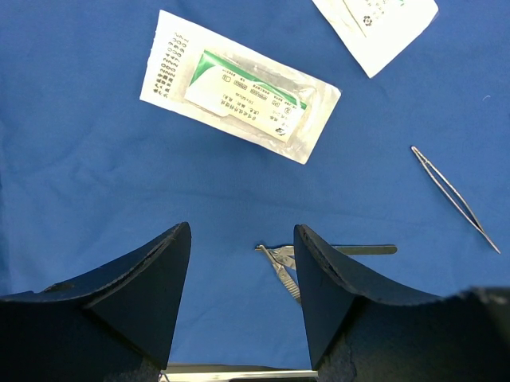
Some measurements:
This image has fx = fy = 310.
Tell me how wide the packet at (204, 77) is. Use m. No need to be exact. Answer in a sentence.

It's about 0.06 metres across.

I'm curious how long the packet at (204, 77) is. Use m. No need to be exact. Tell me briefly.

Maybe 0.13 metres.

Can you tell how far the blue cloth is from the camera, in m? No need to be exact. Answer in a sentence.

I'd say 0.24 metres.

